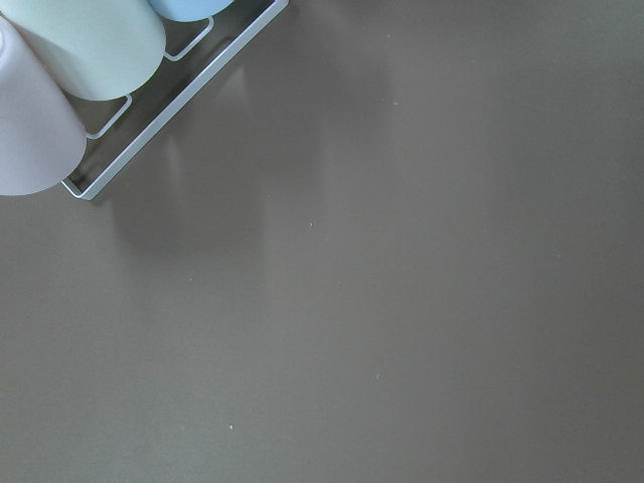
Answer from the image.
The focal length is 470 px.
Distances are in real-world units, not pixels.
Straight-line distance, the point at (142,273) to the point at (99,375): 9.1 cm.
From the viewpoint of this photo, the point at (379,144) is 36.6 cm away.
Measured in 3D, the distance from the point at (23,81) to the point at (60,287) is 19.4 cm.
From the look of it, the point at (216,335) is 37.4 cm from the camera.
The camera sees the point at (480,48) at a depth of 36.0 cm.
From the camera, the point at (142,273) is more distant than the point at (23,81) by 13.3 cm.
From where the picture was taken, the point at (99,375) is about 38.2 cm away.
